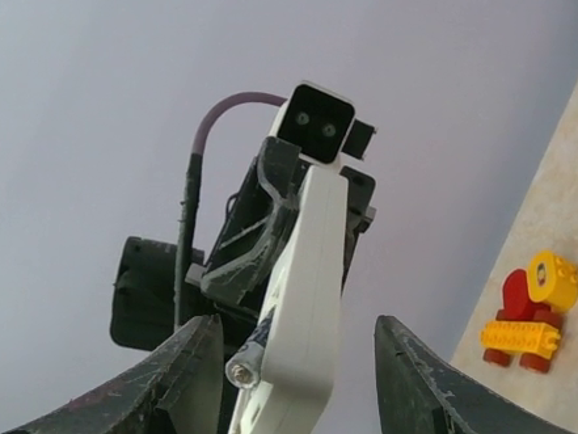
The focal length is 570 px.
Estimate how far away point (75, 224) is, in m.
0.683
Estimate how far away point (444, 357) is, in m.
0.805
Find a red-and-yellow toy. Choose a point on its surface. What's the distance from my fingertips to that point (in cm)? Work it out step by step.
Where the fingertips would meet: pixel (295, 327), depth ≈ 14.9 cm
Red-and-yellow toy: pixel (520, 333), depth ≈ 58.8 cm
Forward = object depth − fingertip depth = 58.8 − 14.9 = 43.9 cm
Right of the fingertips ≈ 22.2 cm
Down from the fingertips ≈ 6.7 cm
Distance = √(forward² + right² + down²) = √(43.9² + 22.2² + 6.7²) = 49.6 cm
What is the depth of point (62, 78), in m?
0.667
